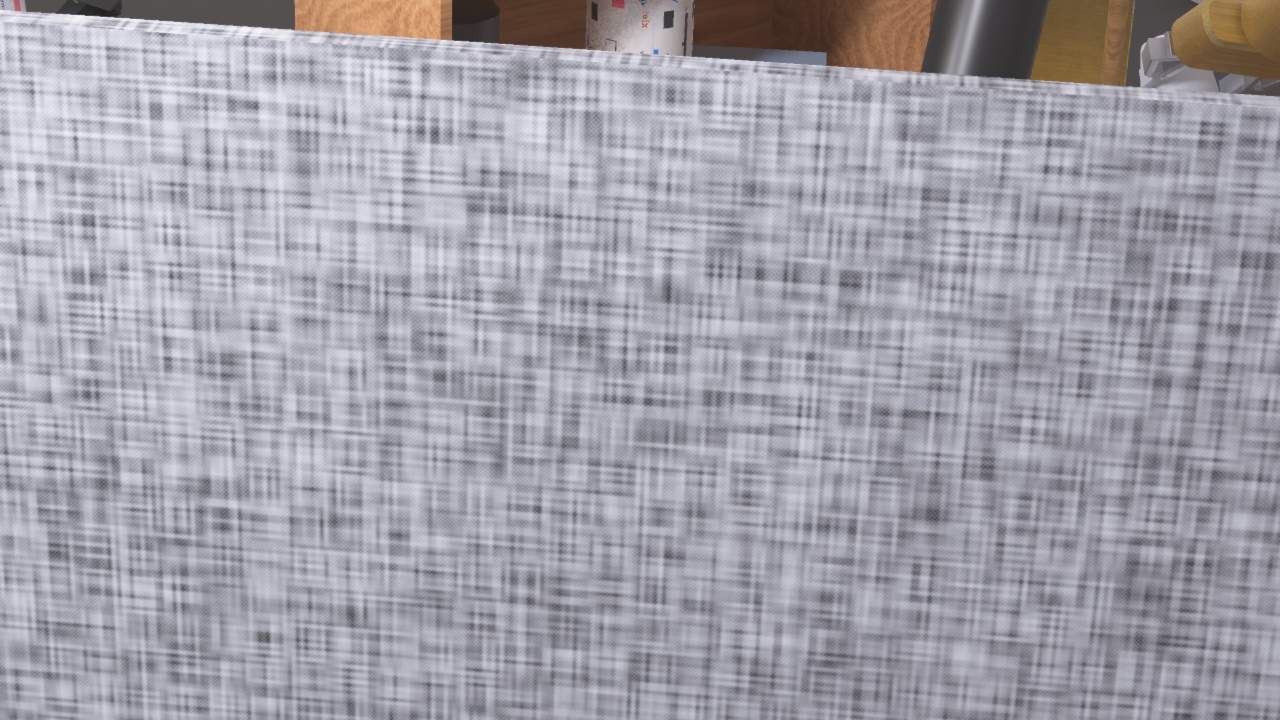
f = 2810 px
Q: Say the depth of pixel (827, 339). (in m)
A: 1.62 m
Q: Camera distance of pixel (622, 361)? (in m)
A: 1.64 m
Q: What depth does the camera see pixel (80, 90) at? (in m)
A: 1.60 m
